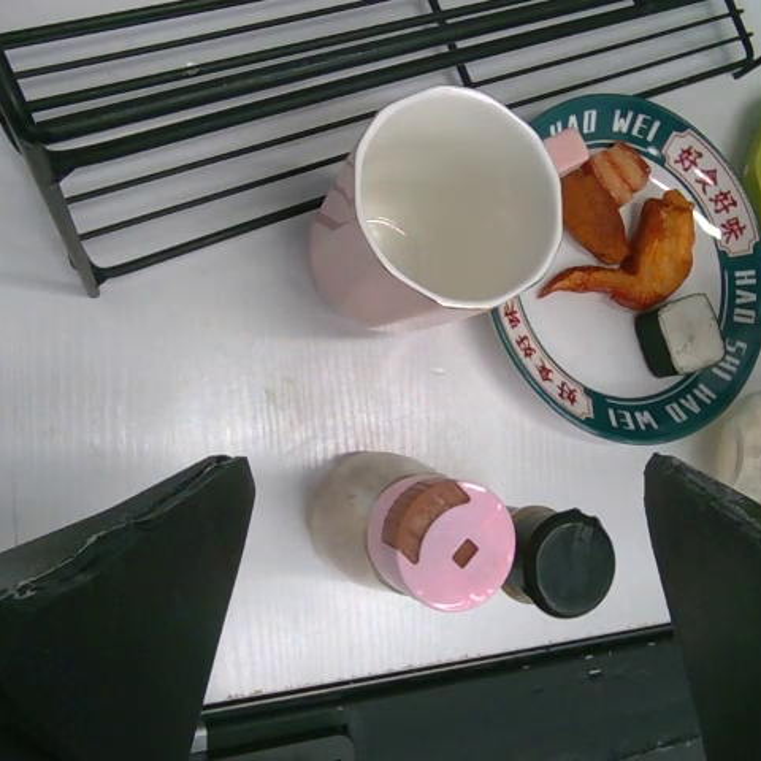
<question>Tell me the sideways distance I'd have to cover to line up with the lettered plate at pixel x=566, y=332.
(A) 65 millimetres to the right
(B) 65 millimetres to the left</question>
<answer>A</answer>
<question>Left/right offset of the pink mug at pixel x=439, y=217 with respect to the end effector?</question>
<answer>5 millimetres to the left</answer>
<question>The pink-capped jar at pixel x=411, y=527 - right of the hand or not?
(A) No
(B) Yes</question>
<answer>A</answer>
